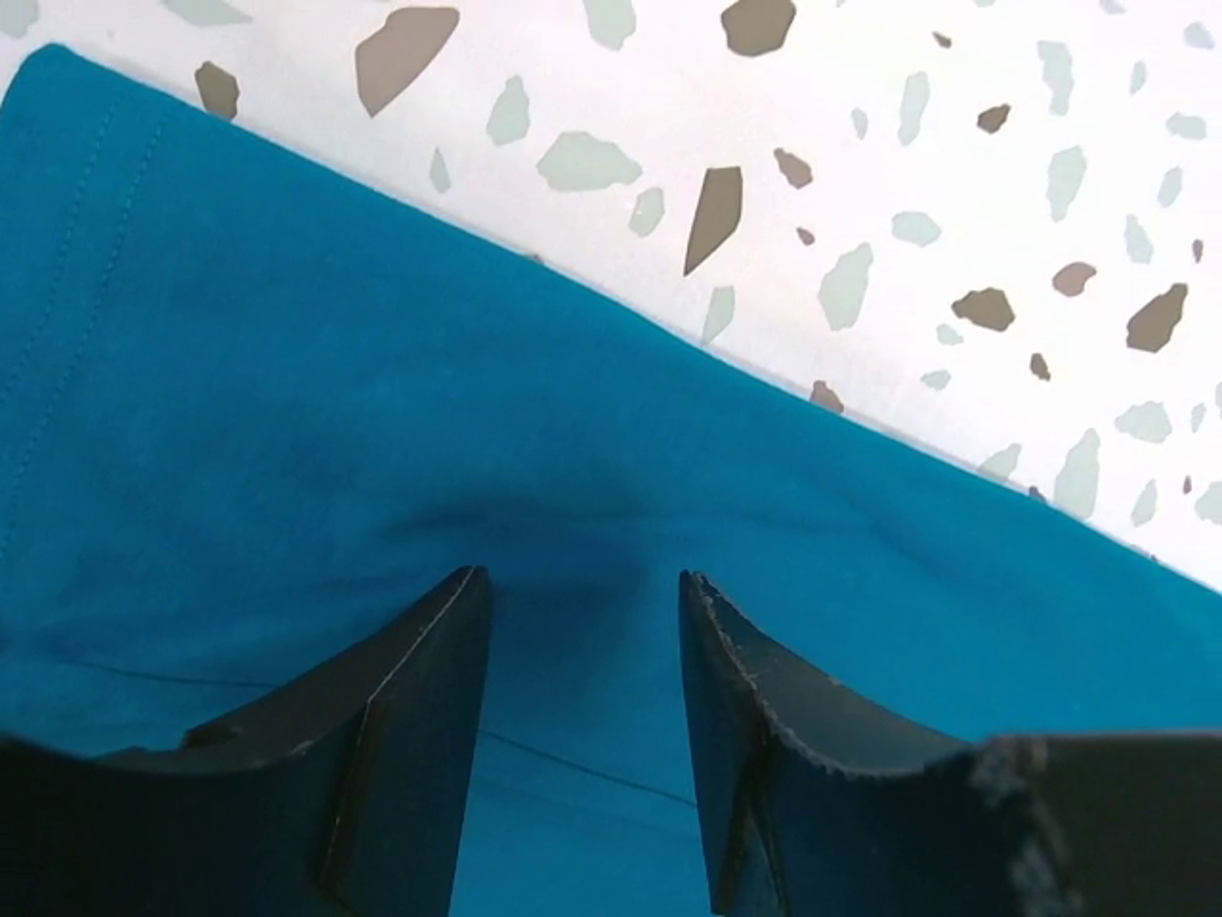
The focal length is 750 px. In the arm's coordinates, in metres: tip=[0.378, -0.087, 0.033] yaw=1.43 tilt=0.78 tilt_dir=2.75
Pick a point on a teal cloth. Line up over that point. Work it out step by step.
Teal cloth: pixel (291, 400)
Spot straight below the gripper: (564, 565)
Error right in the picture ~ -0.056 m
Error up in the picture ~ 0.037 m
Picture right, in the arm's axes = (cos(yaw), sin(yaw)) = (cos(1.43), sin(1.43)) = (0.140, 0.990)
Picture up, in the arm's axes = (-sin(yaw), cos(yaw)) = (-0.990, 0.140)
Move = error right * picture right + error up * picture up = -0.056 * (0.140, 0.990) + 0.037 * (-0.990, 0.140) = (-0.044, -0.050) m
Goal = tip + move = (0.378, -0.087) + (-0.044, -0.050) = (0.334, -0.137) m
Distance to move = sqrt((-0.044)**2 + (-0.050)**2) = 0.067 m
Lined up before the move (within 0.02 m)? 0.067 >= 0.02, so no
